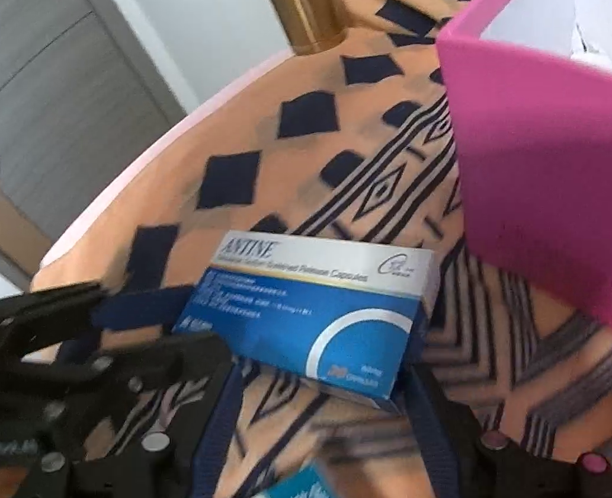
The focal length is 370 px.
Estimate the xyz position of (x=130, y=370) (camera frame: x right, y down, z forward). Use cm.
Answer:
(-6.4, 4.2, 11.4)

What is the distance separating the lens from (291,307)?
14.2 cm

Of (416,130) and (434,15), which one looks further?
(434,15)

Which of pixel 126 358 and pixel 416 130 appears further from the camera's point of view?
pixel 416 130

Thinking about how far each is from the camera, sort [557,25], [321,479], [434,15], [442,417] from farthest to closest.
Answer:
[434,15], [557,25], [321,479], [442,417]

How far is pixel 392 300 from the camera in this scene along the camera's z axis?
12.8cm

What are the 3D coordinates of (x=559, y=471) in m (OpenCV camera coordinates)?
(0.059, 0.050, 0.057)

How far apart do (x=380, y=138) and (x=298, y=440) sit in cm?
18.7

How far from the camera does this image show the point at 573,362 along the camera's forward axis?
4.31 inches

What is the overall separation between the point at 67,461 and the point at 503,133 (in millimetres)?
143

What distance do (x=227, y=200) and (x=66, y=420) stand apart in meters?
0.186

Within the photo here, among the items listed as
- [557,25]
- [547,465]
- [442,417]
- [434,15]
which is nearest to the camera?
[547,465]

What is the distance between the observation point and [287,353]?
131 mm

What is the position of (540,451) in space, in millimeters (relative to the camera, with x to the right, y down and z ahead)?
(85, 72, 96)

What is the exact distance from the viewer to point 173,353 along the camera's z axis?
0.406 feet

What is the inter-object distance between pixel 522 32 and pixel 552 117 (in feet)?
0.299

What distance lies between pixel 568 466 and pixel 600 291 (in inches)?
2.86

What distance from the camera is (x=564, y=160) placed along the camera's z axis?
0.260 ft

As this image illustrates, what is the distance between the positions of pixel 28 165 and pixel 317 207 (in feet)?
4.057

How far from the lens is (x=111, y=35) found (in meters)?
0.961

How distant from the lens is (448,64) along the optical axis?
0.283 ft

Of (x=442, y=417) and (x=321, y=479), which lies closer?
(x=442, y=417)

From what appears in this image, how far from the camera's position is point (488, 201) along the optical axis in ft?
0.393
